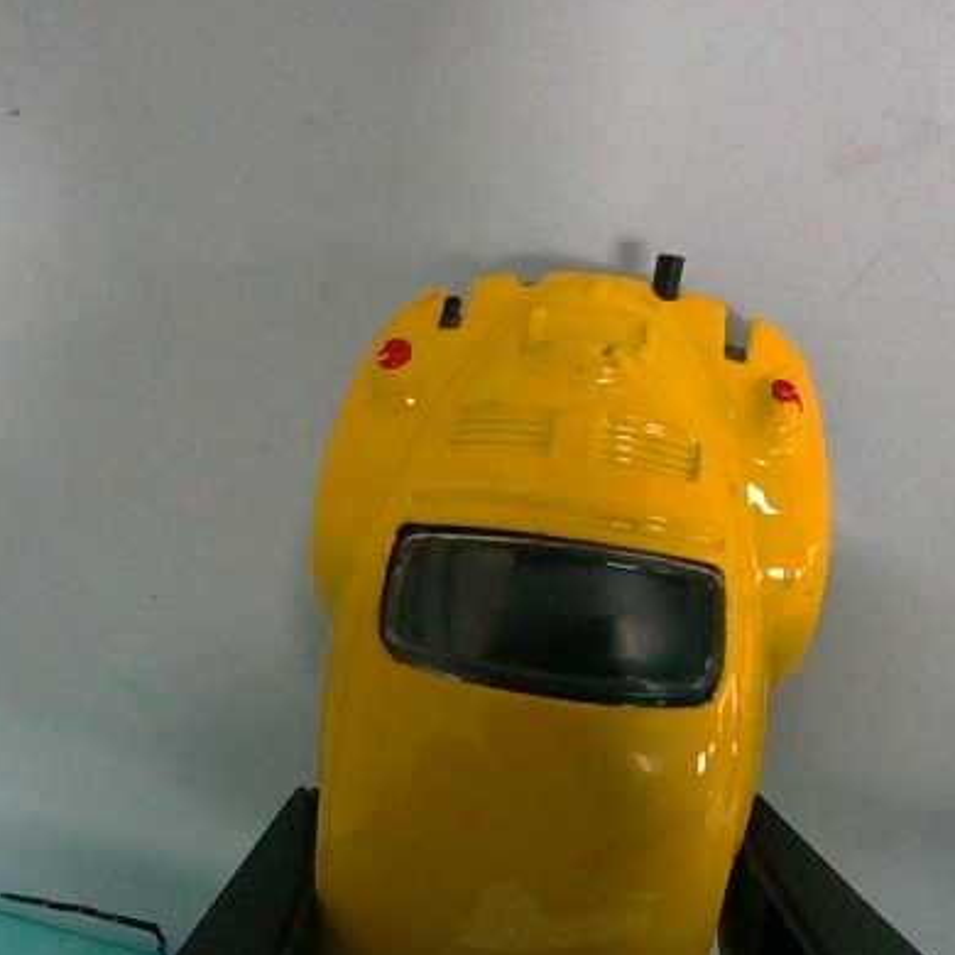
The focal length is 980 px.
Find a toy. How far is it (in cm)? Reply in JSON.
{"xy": [571, 515], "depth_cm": 7.4}
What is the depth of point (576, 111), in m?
0.095
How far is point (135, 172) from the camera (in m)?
0.113
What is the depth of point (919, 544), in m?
0.102
